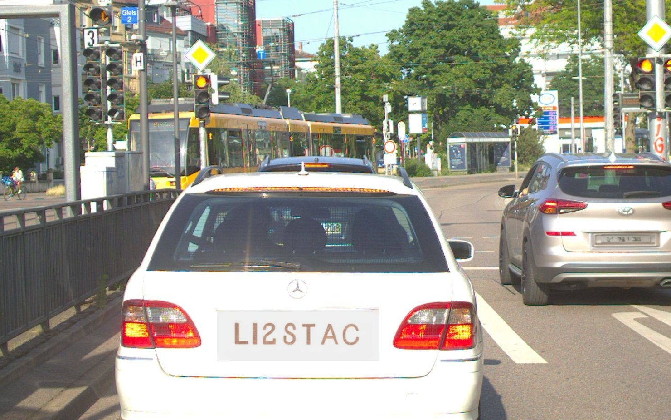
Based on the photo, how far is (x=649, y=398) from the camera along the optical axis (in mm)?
10206

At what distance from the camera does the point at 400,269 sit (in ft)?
23.0

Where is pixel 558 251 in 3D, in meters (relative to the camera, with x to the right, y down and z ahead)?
(2.28, 0.42, 15.82)

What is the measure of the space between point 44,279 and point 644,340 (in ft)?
17.2

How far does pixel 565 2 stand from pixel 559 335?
211ft

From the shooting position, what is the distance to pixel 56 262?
1187 cm

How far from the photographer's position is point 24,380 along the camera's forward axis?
32.1ft

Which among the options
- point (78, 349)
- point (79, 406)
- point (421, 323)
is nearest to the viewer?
point (421, 323)

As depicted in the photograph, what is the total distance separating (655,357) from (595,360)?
51 cm

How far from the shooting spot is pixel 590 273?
15.8 m

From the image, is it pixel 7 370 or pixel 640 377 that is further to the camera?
pixel 640 377

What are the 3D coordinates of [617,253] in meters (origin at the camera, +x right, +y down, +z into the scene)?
(2.86, 0.44, 15.73)

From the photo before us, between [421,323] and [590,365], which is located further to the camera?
[590,365]

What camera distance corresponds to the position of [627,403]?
1002 centimetres

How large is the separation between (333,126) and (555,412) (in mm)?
54315

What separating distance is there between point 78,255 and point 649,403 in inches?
200

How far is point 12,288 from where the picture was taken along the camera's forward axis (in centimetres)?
1040

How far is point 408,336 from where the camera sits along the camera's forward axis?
22.4 feet

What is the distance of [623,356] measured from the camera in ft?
40.7

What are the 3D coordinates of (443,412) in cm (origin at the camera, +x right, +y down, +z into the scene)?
(47, 88, 681)

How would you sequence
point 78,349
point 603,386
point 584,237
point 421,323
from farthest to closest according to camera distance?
point 584,237
point 78,349
point 603,386
point 421,323

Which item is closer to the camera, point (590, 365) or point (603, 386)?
point (603, 386)

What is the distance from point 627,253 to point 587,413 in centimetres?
634
